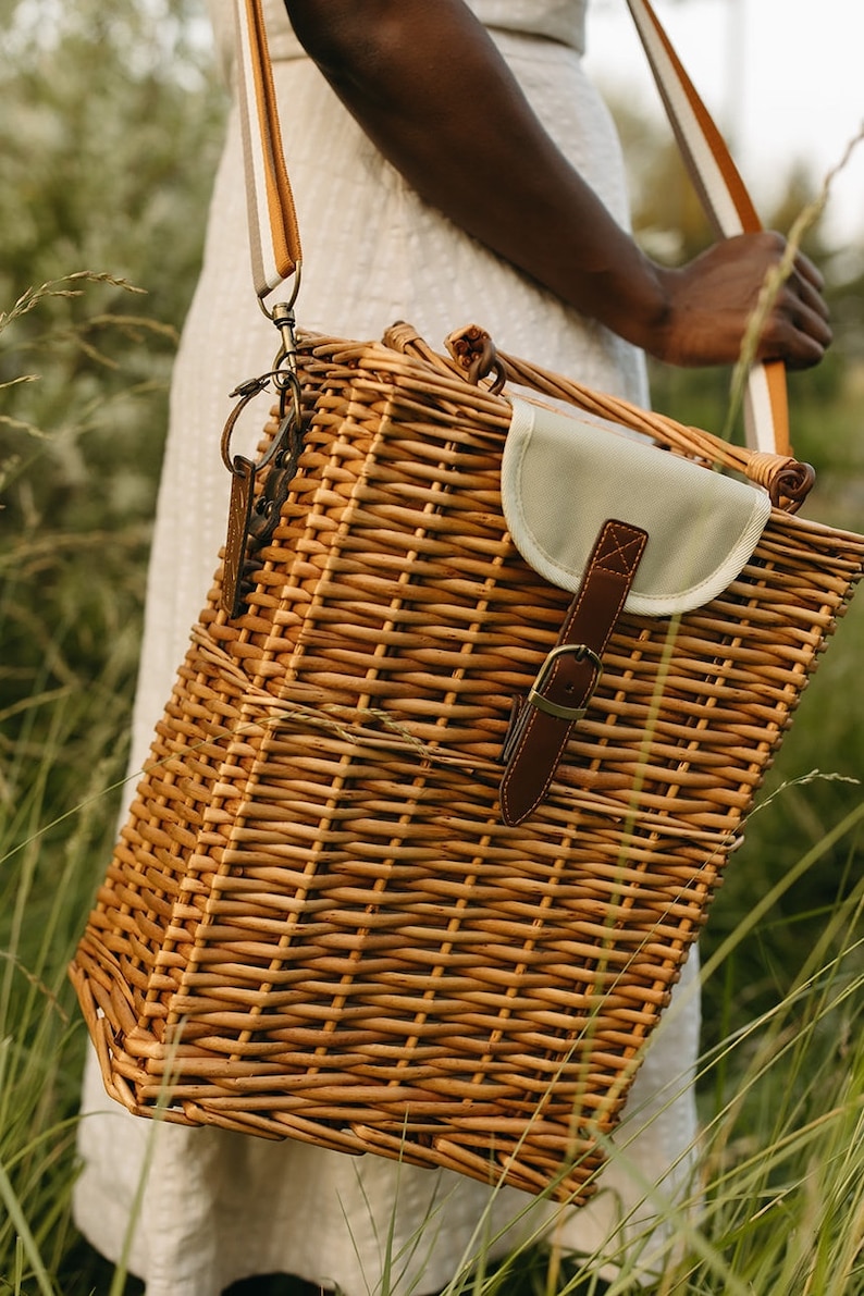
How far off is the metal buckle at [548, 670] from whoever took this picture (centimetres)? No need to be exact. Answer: 81 centimetres.
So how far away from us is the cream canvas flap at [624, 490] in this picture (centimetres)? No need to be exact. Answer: 82 centimetres.
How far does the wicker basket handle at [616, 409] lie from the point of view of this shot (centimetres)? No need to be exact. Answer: 87 centimetres.
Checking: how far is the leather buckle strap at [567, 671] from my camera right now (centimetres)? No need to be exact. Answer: 81 centimetres.
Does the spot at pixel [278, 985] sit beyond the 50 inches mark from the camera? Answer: No.
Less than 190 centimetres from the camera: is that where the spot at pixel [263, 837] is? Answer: Yes.
